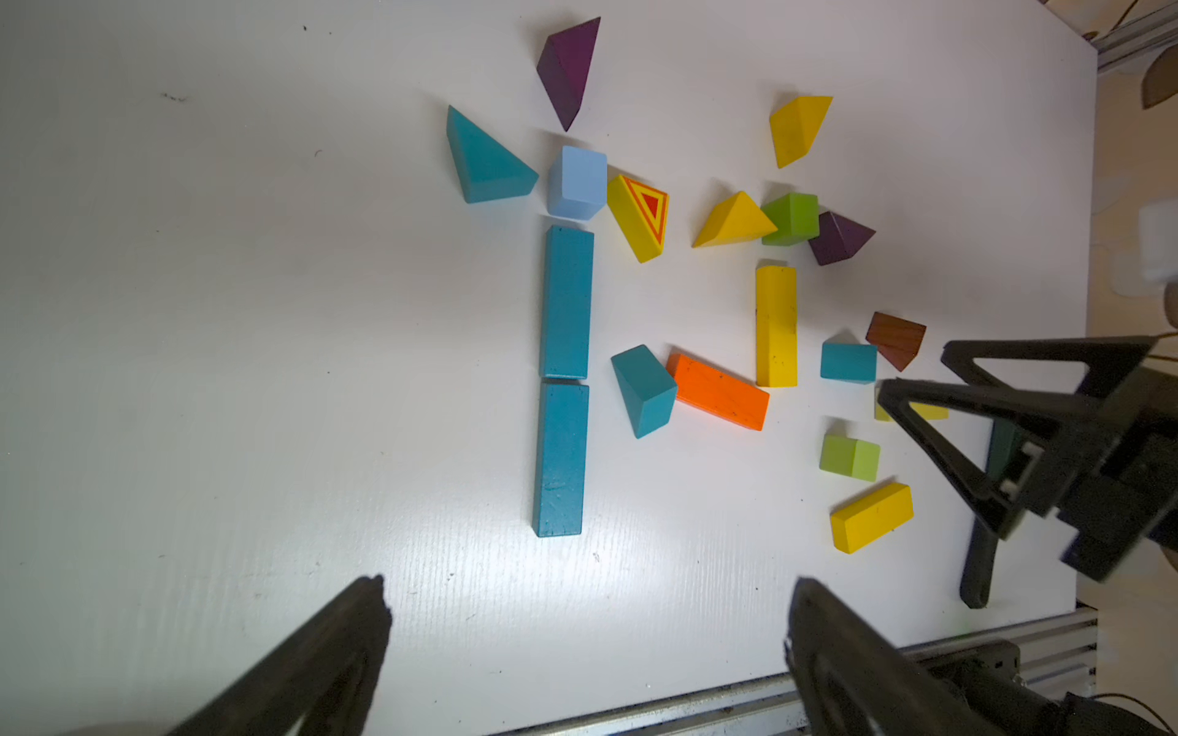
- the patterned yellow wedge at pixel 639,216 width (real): 3.6 cm
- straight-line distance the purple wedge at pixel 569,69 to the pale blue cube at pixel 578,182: 6.4 cm
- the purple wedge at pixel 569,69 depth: 24.6 cm
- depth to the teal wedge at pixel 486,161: 22.7 cm
